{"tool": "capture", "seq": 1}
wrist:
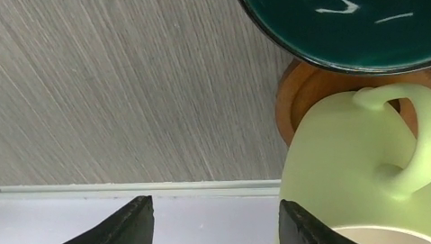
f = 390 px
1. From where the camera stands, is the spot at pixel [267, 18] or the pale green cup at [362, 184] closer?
The spot at pixel [267, 18].
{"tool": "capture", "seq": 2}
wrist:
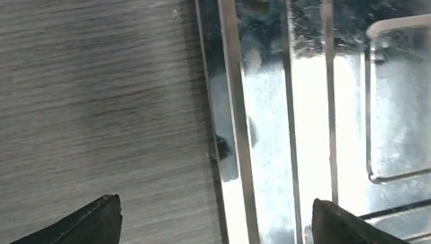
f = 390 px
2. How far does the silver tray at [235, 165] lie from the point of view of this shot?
7.7 inches.
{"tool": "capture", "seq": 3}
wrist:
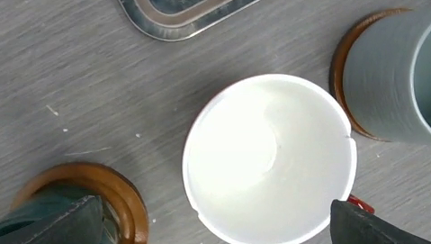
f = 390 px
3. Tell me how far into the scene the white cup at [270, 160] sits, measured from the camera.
12.1 inches.
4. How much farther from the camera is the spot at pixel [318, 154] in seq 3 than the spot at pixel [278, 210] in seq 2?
2.0 inches.
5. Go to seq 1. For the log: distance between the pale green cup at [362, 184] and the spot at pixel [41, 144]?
10.6 inches.
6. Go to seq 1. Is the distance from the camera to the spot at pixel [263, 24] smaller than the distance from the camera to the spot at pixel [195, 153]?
Yep.
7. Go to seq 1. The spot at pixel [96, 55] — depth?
10.1 inches.
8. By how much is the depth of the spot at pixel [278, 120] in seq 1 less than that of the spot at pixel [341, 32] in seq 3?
2.9 inches.
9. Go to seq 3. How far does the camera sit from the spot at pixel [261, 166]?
12.2 inches.
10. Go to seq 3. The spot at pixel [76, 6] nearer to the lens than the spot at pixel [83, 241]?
Nope.
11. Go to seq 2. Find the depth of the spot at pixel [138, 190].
7.5 inches.
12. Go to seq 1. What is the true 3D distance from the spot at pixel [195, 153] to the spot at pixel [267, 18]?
7.9 inches.
